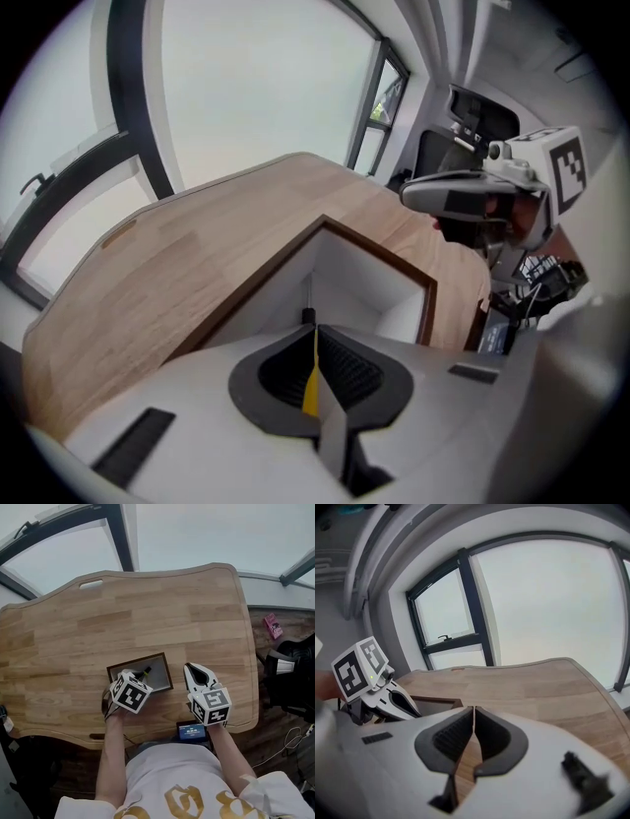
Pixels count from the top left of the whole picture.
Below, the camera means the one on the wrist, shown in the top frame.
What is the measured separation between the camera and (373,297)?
0.534 ft

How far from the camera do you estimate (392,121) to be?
151.7cm

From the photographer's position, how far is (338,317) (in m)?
0.17

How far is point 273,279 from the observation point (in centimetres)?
10.7

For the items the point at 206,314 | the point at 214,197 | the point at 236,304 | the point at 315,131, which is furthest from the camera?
the point at 315,131

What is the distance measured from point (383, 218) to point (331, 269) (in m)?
0.23

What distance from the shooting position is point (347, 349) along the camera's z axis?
70 millimetres

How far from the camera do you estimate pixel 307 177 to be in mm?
396

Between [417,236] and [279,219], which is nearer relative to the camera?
[279,219]

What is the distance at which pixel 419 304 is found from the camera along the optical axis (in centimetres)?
10.4

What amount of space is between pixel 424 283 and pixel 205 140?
909mm

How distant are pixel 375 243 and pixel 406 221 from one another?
279mm

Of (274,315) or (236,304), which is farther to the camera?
(274,315)

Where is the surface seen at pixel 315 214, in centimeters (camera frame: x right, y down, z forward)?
(0.3, -7.4, 29.3)

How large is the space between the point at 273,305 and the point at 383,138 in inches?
100.21

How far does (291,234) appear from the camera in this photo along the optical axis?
25.0cm

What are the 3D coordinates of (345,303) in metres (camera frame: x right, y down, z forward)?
(0.040, 0.066, 0.180)
